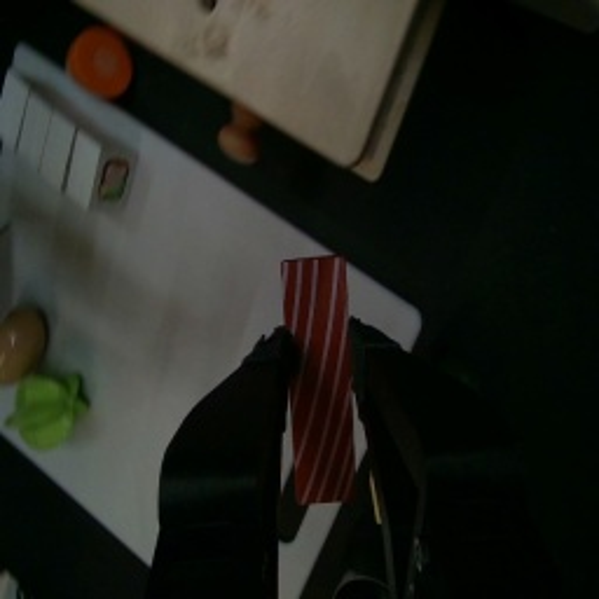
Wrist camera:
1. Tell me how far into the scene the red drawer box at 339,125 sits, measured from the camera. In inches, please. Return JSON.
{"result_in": null}
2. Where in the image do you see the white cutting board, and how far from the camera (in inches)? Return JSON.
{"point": [167, 258], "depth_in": 10.7}
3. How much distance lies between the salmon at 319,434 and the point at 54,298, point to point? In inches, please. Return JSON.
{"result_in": 11.1}
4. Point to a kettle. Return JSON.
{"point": null}
